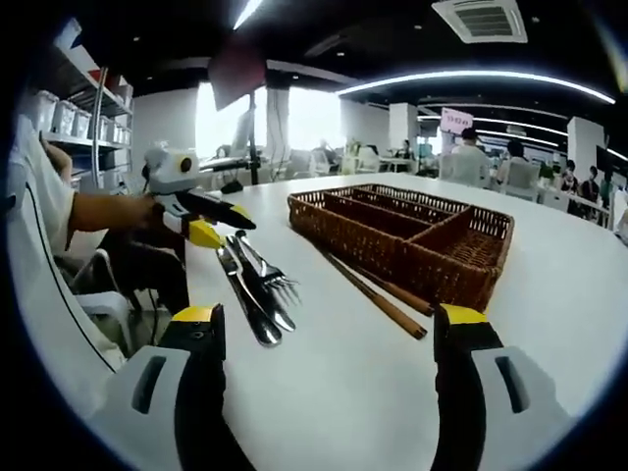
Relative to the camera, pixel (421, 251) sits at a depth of 17.0 cm.
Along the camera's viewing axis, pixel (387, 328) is 14.6 cm out.
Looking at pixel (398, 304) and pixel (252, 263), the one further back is pixel (252, 263).
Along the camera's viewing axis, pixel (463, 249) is 25.4 cm out.
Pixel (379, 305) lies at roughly 17.2 cm from the camera.
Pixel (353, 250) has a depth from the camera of 24.7 cm.
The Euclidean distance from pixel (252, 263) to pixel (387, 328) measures 17.6 cm.
